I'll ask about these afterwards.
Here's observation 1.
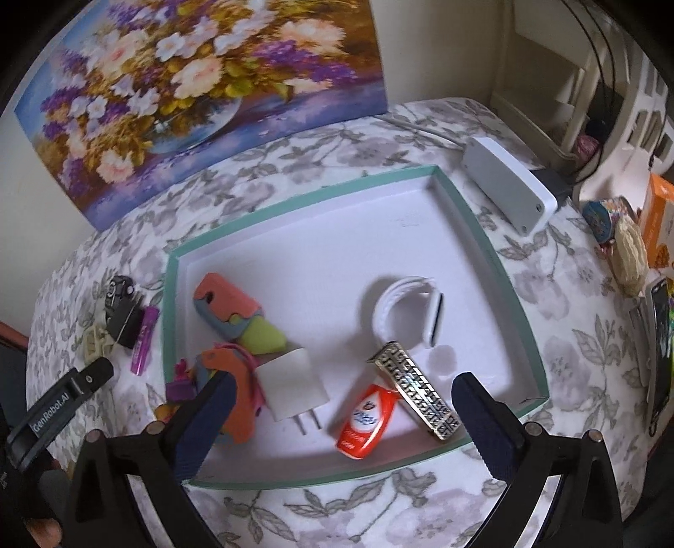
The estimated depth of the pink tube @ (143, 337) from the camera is 22.3 cm.
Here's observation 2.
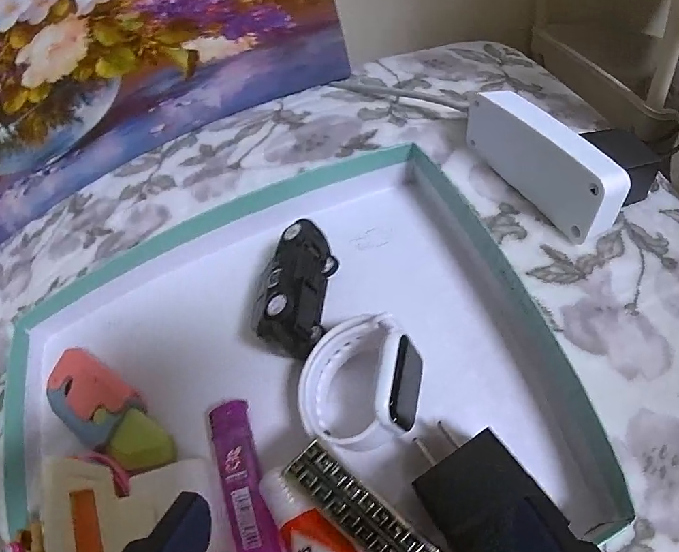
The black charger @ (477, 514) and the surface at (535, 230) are 17.4 cm apart.
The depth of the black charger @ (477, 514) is 12.4 cm.
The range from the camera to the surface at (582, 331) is 19.1 cm.
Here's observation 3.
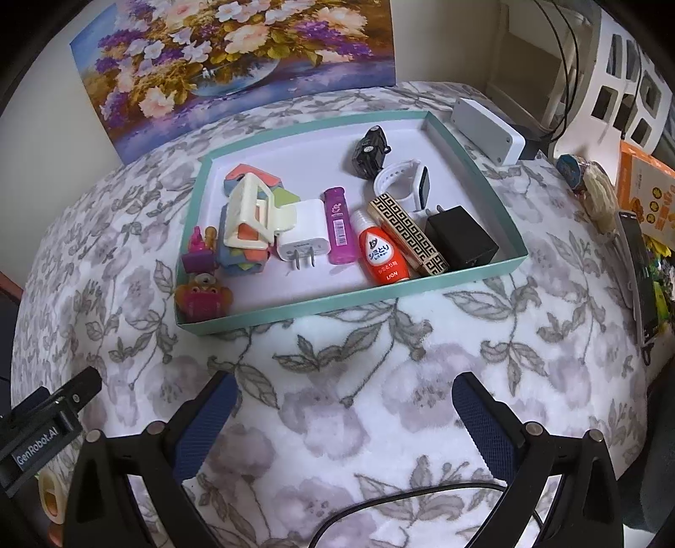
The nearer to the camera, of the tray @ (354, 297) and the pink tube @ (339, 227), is the tray.
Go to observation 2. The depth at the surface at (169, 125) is 36.3 cm.
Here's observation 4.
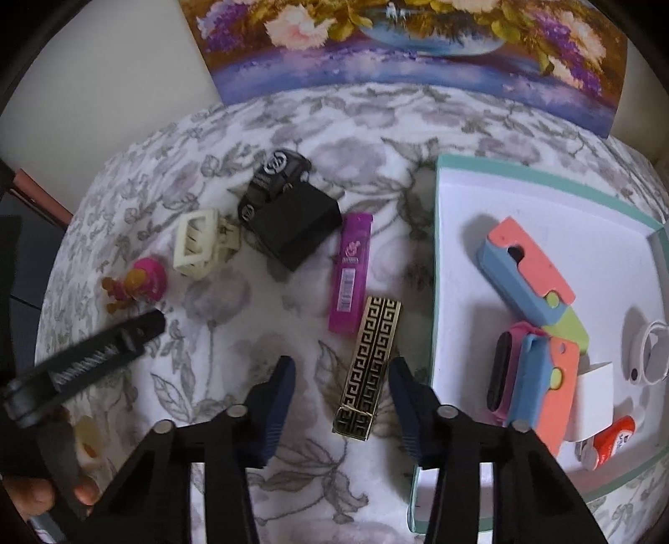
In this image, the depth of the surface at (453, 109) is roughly 20.4 cm.
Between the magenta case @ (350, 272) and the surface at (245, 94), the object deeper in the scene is the surface at (245, 94).
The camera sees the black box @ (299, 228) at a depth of 15.4 cm.
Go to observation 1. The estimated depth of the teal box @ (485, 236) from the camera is 18.8 cm.
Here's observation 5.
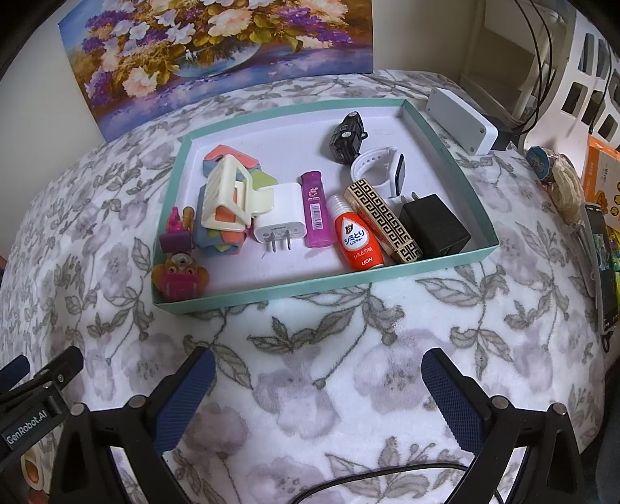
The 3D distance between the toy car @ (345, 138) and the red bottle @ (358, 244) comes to 11.4 cm.
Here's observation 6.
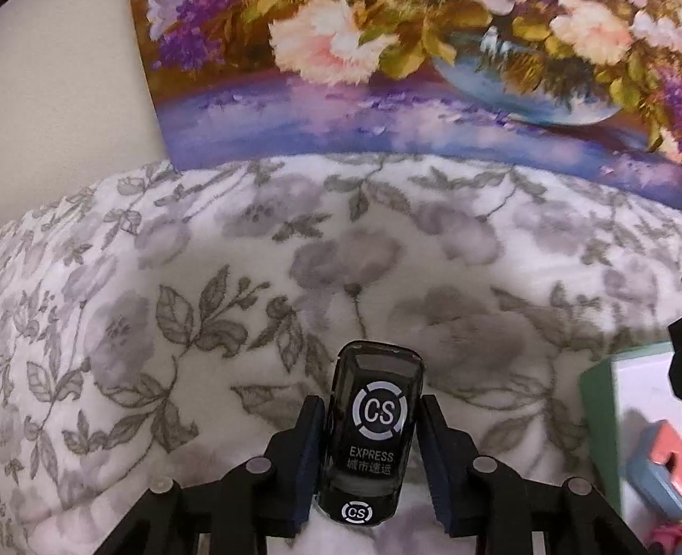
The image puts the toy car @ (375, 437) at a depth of 9.2 cm.
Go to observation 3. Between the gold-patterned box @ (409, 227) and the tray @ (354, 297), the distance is 7.1 cm.
